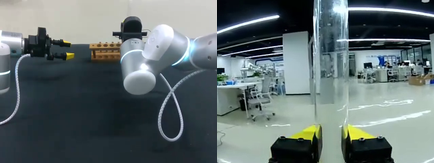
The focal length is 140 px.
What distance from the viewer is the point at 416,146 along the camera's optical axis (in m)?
1.361

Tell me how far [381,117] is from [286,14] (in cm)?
358.8

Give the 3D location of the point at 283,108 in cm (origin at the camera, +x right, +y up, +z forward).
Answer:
(-108.3, -70.2, 341.9)

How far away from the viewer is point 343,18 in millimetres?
85

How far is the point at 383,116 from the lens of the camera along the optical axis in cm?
248.4

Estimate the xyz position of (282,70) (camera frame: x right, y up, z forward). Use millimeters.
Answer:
(-1725, 444, 5332)

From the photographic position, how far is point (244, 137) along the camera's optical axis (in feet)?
5.973

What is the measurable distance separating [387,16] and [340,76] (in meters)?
4.793

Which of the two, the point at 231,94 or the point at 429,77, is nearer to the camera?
the point at 231,94

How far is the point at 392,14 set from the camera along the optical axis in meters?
3.766

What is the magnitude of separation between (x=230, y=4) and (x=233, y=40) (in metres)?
2.825

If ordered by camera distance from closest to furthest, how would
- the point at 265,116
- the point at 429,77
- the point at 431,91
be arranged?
the point at 265,116 → the point at 431,91 → the point at 429,77

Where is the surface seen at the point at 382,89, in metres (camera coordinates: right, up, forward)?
(2.004, -0.303, 4.610)

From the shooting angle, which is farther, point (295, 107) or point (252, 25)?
point (252, 25)

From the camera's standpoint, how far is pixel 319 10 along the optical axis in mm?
84

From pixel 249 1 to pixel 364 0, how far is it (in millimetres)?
2878

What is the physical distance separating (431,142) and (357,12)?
12.659ft

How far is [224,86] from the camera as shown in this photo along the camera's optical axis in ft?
8.771

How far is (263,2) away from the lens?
2.762 meters

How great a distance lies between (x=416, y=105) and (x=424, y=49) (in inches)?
146.14

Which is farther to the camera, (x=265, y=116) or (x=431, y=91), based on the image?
(x=431, y=91)

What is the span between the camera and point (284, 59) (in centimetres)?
491.4

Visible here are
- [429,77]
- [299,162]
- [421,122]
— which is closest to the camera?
[299,162]
